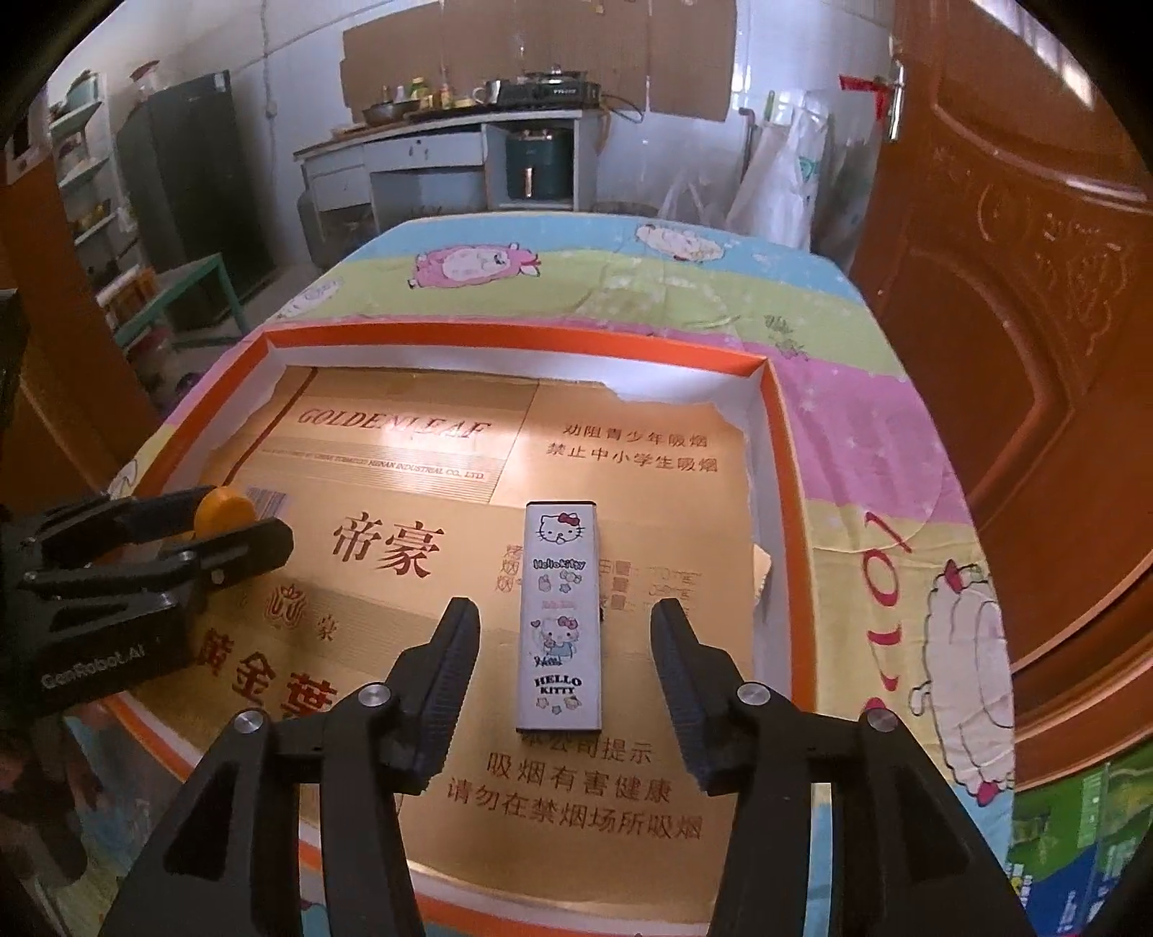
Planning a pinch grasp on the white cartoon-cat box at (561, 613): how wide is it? I'd put it at 2.5 cm.
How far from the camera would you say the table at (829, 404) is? About 22.5 cm.
